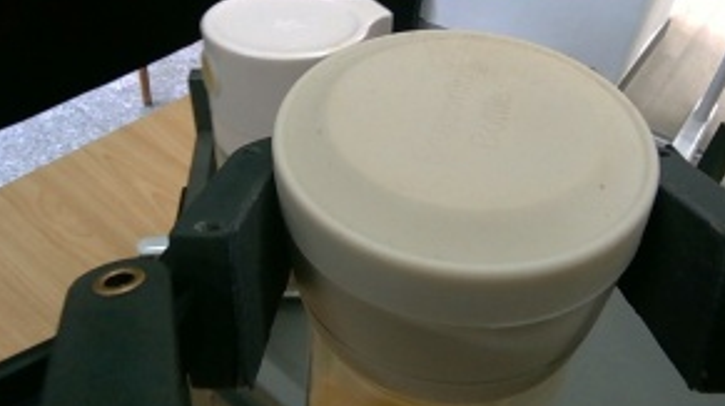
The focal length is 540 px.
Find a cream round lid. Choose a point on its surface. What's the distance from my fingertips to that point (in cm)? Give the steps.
Where the fingertips would meet: pixel (442, 173), depth ≈ 11.2 cm
Cream round lid: pixel (277, 23), depth ≈ 19.6 cm
Forward = object depth - fingertip depth = 19.6 - 11.2 = 8.4 cm
Right of the fingertips ≈ -5.3 cm
Down from the fingertips ≈ -4.9 cm
Distance = sqrt(forward^2 + right^2 + down^2) = sqrt(8.4^2 + (-5.3)^2 + (-4.9)^2) = 11.1 cm
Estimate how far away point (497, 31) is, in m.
1.84
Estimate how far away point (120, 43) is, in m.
1.29
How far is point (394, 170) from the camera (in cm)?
6.3
